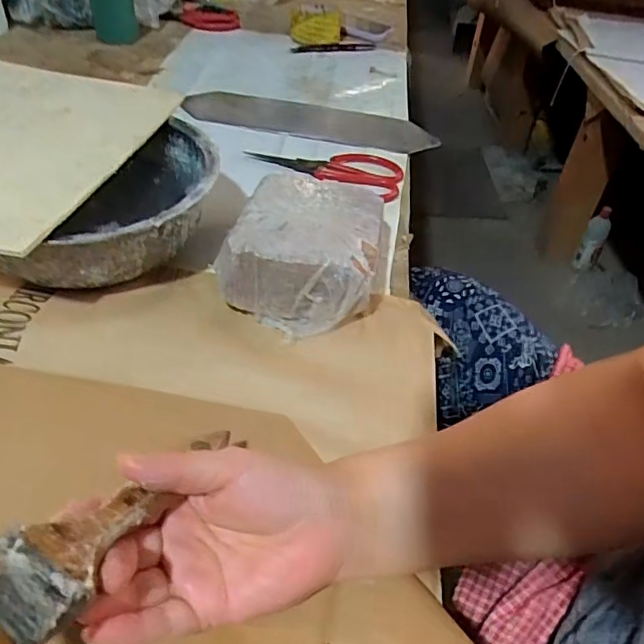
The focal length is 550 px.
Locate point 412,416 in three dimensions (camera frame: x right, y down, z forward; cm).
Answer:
(6.3, 6.5, 38.0)

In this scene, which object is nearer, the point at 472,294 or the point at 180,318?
the point at 180,318

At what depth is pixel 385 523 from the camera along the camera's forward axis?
0.929ft

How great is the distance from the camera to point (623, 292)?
58.38 inches

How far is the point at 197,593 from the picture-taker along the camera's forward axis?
0.261m

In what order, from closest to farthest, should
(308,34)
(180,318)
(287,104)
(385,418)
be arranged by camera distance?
(385,418), (180,318), (287,104), (308,34)

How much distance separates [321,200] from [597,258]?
138.0 centimetres

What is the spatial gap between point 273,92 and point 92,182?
48.0 centimetres

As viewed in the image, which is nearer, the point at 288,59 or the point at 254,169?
the point at 254,169

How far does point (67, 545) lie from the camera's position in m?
0.222

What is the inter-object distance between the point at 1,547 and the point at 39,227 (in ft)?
0.742

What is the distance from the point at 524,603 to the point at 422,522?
142 millimetres

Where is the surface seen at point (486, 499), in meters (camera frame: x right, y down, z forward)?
(0.085, 0.091, 0.284)

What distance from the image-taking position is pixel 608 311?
4.900ft

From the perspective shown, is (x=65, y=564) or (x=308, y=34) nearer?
(x=65, y=564)

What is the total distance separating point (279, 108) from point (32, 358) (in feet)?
1.721

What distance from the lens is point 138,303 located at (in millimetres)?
435

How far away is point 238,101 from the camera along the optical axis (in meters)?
0.766

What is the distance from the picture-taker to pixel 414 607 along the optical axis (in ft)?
0.926

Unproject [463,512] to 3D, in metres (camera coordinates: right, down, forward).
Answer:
(0.074, 0.099, 0.285)

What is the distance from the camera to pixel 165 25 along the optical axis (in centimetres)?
101.0

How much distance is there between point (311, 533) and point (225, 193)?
0.395 meters

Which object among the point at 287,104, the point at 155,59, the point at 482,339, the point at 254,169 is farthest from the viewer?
the point at 155,59
